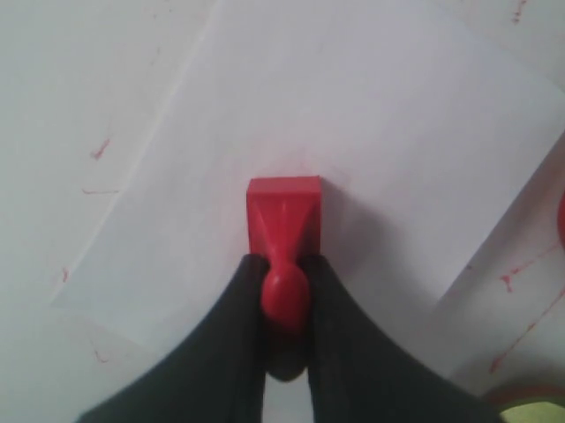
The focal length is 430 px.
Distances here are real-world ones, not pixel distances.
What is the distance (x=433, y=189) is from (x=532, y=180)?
1.13 inches

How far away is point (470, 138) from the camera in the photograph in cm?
12.4

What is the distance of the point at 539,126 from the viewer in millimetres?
123

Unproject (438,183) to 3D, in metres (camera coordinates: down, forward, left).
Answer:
(-0.003, 0.128, -0.046)

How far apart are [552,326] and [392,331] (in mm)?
52

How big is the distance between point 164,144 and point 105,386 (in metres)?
0.090

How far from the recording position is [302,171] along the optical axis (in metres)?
0.128

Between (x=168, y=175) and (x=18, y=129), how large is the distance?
44 mm

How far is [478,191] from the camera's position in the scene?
0.129 metres

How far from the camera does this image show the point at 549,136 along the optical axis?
0.407 feet

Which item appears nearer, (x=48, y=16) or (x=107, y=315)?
(x=48, y=16)

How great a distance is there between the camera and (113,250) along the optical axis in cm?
13.7

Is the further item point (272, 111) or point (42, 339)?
point (42, 339)

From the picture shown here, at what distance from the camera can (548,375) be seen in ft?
0.489

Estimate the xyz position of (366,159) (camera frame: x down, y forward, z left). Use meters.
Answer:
(-0.010, 0.127, -0.025)

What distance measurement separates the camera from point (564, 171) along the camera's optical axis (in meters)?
0.127

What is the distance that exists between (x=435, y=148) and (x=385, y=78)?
0.025 meters

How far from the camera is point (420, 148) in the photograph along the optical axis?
0.126 meters

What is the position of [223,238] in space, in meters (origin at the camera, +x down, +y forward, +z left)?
(0.014, 0.135, 0.018)

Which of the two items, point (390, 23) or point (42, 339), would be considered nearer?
point (390, 23)
